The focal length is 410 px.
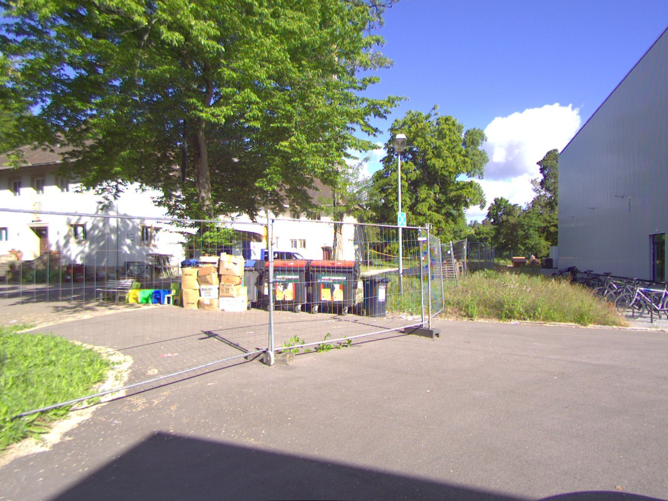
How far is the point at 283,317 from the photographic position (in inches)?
388

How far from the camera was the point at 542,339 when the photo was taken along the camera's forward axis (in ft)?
25.6

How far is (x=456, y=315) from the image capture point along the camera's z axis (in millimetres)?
10862

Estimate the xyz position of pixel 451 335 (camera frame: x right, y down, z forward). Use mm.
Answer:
(2229, 1561, 8000)

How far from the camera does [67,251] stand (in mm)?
26750

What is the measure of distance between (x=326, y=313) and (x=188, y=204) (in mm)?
5493

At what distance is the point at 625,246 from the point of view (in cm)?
3084

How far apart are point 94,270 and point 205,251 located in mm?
16692

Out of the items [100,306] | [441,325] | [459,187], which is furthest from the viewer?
[459,187]

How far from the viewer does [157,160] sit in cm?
1524

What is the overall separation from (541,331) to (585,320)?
219cm

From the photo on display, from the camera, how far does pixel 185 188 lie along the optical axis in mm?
13358

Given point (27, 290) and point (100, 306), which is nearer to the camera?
point (100, 306)

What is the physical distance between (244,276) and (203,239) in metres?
2.34

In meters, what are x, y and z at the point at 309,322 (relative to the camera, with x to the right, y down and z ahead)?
(-0.57, 1.57, 9.22)

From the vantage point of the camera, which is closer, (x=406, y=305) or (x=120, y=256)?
(x=406, y=305)

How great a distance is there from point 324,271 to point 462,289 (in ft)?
14.6

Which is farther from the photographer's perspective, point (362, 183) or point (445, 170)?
point (445, 170)

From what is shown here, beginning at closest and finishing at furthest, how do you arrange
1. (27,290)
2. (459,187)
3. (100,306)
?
(100,306) < (27,290) < (459,187)

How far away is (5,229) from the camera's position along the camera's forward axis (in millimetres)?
31437

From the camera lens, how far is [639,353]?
672cm

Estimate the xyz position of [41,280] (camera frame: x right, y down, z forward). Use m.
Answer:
(-17.05, 1.69, 23.03)

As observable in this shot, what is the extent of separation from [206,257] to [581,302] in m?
9.94
